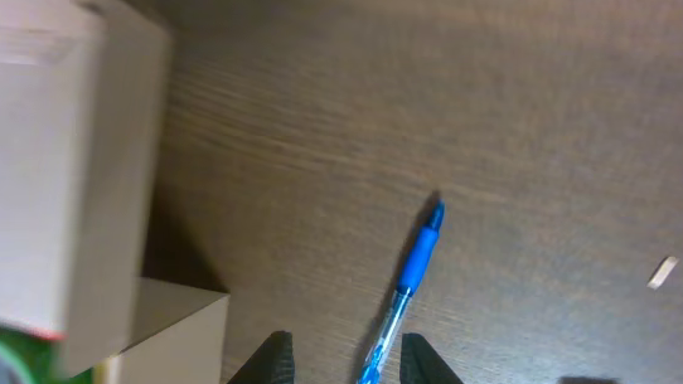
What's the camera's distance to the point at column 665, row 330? 8.4in
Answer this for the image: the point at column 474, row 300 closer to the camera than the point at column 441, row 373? nope
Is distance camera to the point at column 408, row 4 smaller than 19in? yep
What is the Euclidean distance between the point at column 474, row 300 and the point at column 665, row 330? 4.0in
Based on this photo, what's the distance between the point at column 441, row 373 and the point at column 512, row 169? 7.2in
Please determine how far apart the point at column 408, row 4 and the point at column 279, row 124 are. 4.1in
